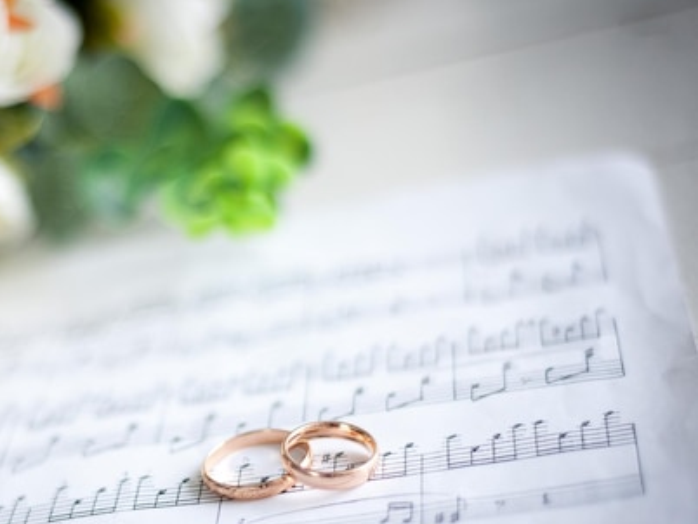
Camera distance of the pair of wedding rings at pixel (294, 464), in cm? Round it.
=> around 38 cm
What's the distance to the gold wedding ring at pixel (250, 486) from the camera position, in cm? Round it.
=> around 39 cm
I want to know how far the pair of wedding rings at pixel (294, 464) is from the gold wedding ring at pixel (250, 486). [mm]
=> around 12 mm
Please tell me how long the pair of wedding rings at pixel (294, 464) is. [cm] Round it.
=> around 4 cm
